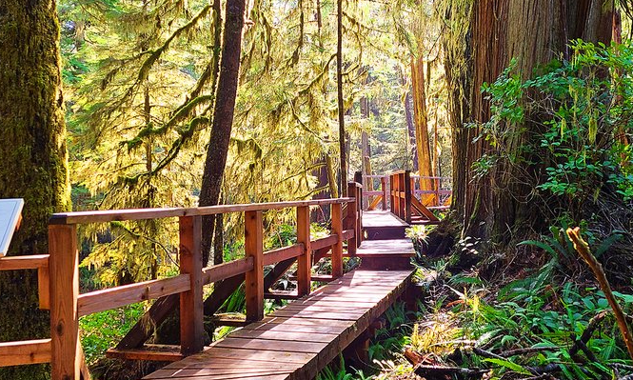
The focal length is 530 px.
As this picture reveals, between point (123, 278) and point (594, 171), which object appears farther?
point (123, 278)

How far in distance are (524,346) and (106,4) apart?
765 cm

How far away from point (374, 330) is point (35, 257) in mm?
4254

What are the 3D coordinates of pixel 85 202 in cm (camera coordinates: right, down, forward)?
(-647, 35, 1460)

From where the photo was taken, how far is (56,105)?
413 cm

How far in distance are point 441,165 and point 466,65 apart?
22.4 m

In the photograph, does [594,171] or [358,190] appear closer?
[594,171]

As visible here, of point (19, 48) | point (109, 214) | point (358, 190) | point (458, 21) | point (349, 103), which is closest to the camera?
point (109, 214)

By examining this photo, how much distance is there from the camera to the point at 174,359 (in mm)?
4132

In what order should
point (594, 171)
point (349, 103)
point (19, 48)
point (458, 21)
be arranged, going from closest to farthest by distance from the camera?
point (19, 48) → point (594, 171) → point (458, 21) → point (349, 103)

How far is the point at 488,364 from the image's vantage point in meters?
3.99

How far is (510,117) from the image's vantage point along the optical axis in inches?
221

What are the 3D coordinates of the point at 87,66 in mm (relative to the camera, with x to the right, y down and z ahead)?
(-6639, -3580, 15054)

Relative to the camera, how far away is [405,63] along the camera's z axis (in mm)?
13526

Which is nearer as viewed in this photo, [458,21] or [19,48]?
[19,48]

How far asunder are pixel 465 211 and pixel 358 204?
2491mm

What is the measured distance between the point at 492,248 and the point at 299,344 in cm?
330

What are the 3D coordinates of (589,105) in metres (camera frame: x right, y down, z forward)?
(2.53, -0.79, 4.94)

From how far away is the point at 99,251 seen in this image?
7772mm

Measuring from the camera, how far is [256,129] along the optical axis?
12462 mm

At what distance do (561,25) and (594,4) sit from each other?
482 mm

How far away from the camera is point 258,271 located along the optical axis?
5.07 m

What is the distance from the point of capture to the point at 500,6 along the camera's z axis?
23.0 feet
